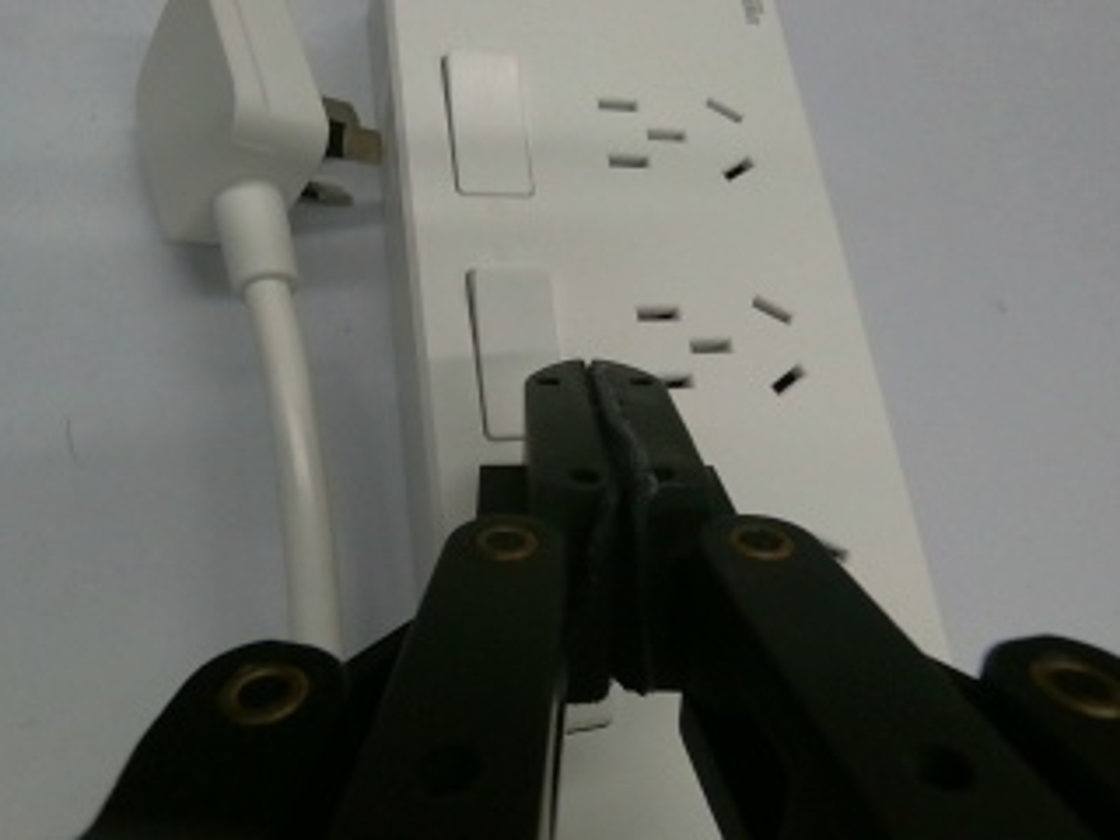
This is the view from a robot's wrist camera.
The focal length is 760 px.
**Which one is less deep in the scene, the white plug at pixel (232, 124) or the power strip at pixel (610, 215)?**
the white plug

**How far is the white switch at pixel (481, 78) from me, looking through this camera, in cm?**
14 cm

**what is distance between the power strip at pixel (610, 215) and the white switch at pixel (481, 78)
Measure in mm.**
35 mm

